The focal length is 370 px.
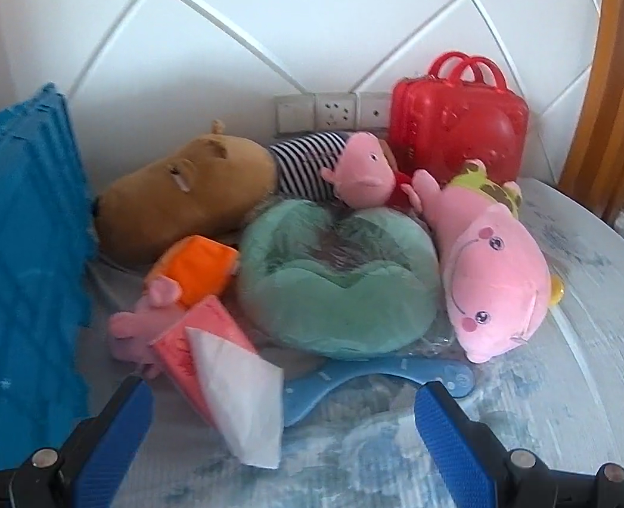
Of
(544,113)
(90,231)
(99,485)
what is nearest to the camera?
(99,485)

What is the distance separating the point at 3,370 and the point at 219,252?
290mm

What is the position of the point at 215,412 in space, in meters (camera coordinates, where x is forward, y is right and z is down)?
(0.311, -0.089, 0.147)

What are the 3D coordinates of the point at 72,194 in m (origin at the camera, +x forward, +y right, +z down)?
(0.386, -0.298, -0.080)

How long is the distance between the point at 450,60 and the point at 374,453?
69.5cm

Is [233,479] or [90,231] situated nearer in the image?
[233,479]

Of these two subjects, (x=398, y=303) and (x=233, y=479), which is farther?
(x=398, y=303)

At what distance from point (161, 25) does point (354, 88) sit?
0.379 m

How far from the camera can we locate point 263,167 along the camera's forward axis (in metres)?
0.528

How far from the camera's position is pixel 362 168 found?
51.7 centimetres

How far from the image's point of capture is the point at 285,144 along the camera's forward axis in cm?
58.8

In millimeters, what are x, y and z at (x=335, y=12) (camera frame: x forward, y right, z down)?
(561, 51, -439)

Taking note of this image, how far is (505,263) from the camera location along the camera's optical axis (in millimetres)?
352

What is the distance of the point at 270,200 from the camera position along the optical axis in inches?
20.53

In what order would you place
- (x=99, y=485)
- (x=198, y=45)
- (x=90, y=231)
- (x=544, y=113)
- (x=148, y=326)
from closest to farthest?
(x=99, y=485)
(x=148, y=326)
(x=90, y=231)
(x=198, y=45)
(x=544, y=113)

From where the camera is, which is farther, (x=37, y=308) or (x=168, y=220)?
(x=168, y=220)

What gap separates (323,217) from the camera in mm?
499

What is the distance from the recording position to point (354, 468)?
0.325 meters

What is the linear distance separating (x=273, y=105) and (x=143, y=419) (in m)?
0.640

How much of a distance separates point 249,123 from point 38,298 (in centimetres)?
51.3

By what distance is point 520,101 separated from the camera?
0.623 metres

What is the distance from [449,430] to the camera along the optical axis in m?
0.086

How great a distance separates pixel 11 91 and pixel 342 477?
2.585 ft
